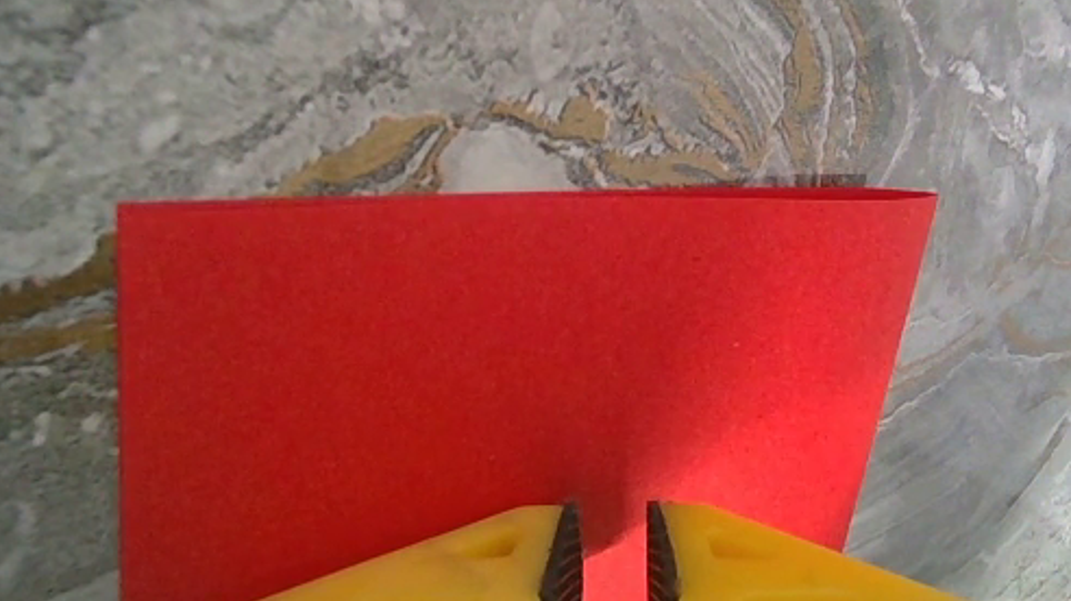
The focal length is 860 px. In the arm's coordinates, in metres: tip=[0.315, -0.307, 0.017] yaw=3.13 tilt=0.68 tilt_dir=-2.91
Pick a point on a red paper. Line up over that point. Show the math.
Red paper: at (358, 377)
Going straight down, the gripper lands at: (593, 535)
Gap right in the image ≈ -0.025 m
Gap up in the image ≈ 0.028 m
Image right, in the arm's axes = (cos(yaw), sin(yaw)) = (cos(3.13), sin(3.13)) = (-1.000, 0.012)
Image up, in the arm's axes = (-sin(yaw), cos(yaw)) = (-0.012, -1.000)
Move = gap right × image right + gap up × image up = -0.025 × (-1.000, 0.012) + 0.028 × (-0.012, -1.000) = (0.025, -0.028) m
Target = tip + move = (0.315, -0.307) + (0.025, -0.028) = (0.340, -0.335) m
Length of the move = √(0.025² + (-0.028)²) = 0.038 m
Lined up before moving (within 0.02 m)? 0.038 ≥ 0.02, so no
